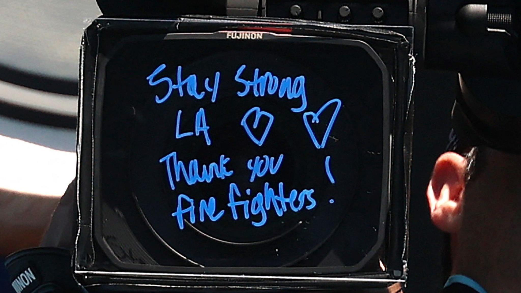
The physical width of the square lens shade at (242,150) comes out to 225 mm.
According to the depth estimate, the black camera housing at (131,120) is 1121 mm from the camera.
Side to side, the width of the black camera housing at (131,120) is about 260 mm.
